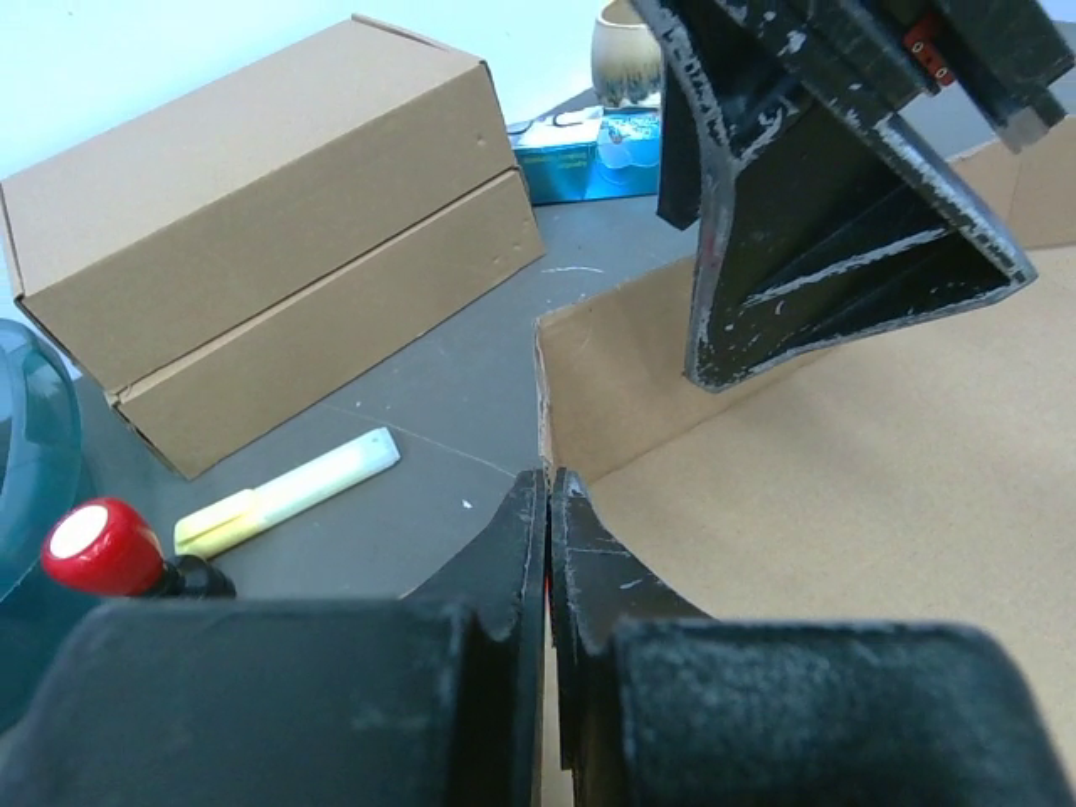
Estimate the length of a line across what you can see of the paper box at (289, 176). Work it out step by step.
Actual span ~ 25.4 cm
Opposite edges: (21, 303), (489, 82)
Span in pixels = sqrt((489 - 21)**2 + (303 - 82)**2) = 518 px
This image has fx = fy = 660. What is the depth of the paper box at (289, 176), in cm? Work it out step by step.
Distance = focal length * actual span / span in pixels = 660 * 25.4 / 518 = 32.4 cm
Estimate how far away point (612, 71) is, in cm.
46.6
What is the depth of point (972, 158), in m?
0.249
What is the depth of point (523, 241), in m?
0.423
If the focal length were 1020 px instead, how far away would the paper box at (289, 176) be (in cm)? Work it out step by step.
Distance = focal length * actual span / span in pixels = 1020 * 25.4 / 518 = 50.0 cm
